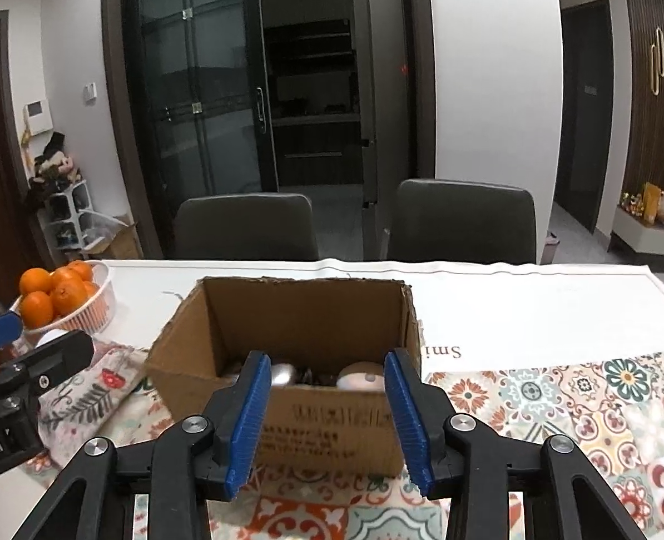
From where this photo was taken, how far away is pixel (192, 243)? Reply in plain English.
Pixel (192, 243) sits about 79.9 cm away.
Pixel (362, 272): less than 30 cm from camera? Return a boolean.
False
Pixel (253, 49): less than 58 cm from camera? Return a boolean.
False
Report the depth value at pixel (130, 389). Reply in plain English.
Maybe 39.5 cm.
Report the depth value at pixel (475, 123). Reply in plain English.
Depth: 122.9 cm.
